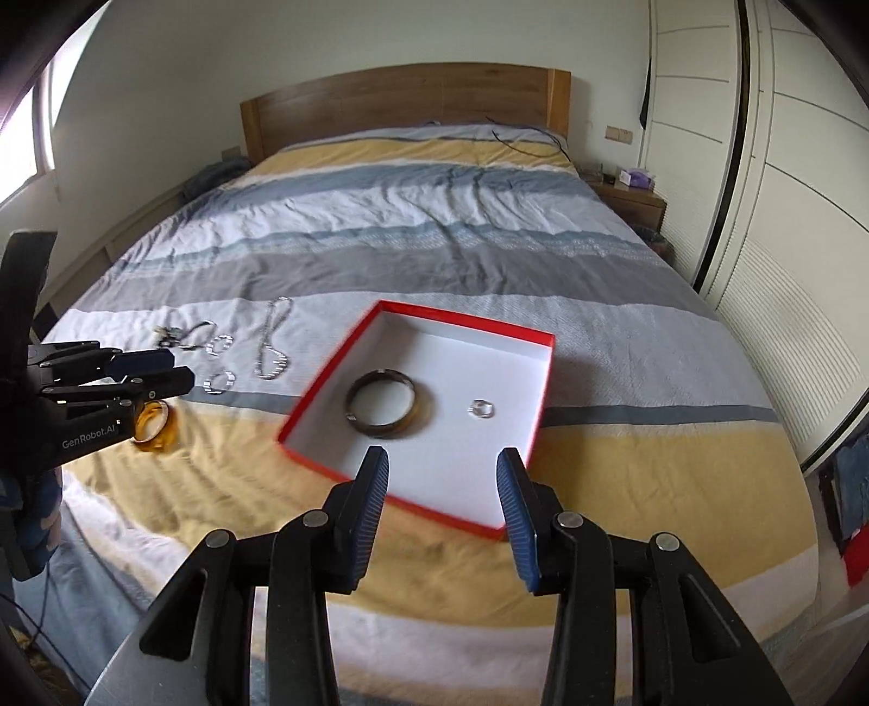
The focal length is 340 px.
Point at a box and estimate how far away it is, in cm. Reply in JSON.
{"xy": [460, 359], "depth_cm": 36.1}
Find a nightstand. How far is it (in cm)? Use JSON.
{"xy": [638, 207], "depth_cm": 131.7}
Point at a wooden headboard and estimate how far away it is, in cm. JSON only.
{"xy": [414, 94], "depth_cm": 129.1}
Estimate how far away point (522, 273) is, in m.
0.479
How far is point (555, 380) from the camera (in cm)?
33.2
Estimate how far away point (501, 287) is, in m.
0.450
